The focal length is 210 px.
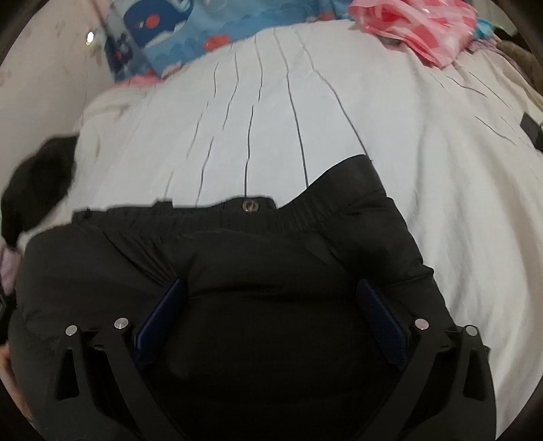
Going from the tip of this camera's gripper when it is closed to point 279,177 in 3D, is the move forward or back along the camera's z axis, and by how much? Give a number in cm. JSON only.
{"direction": "forward", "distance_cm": 11.6}

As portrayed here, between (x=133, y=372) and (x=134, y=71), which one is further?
(x=134, y=71)

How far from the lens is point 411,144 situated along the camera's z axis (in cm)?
19.2

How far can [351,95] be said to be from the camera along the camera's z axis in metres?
0.263

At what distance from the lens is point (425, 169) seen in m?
0.173

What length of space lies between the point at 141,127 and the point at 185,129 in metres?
0.253

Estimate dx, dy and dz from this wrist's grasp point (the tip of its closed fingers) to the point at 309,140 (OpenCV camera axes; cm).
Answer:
(4.7, -14.0, 11.9)

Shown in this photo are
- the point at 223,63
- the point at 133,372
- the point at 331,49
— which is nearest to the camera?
the point at 133,372

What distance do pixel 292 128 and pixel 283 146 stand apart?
3.4 cm

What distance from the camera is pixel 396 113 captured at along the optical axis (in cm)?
21.9

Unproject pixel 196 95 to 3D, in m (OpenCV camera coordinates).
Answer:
(-0.192, -0.330, 0.452)

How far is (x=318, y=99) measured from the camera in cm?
28.2

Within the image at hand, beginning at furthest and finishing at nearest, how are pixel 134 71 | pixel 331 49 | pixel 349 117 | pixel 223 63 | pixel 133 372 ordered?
pixel 134 71, pixel 223 63, pixel 331 49, pixel 349 117, pixel 133 372

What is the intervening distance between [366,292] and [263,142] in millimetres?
245

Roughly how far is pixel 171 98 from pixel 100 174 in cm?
33.8

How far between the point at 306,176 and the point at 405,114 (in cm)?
17.1

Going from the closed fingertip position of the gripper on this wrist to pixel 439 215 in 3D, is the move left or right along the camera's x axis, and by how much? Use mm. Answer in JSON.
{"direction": "right", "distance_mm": 156}

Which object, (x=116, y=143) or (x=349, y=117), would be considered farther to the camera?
(x=116, y=143)

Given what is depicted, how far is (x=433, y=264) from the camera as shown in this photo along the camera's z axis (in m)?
0.136

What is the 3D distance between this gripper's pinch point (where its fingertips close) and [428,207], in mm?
158

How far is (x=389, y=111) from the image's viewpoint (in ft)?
0.735

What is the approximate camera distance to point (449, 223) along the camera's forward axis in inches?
5.57

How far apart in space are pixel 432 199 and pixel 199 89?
57.6cm

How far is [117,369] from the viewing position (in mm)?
42

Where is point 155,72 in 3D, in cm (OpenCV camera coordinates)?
(-46.6, -61.0, 60.1)

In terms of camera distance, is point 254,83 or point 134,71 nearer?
point 254,83

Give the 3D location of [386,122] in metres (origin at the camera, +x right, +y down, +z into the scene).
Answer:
(0.148, -0.128, 0.218)
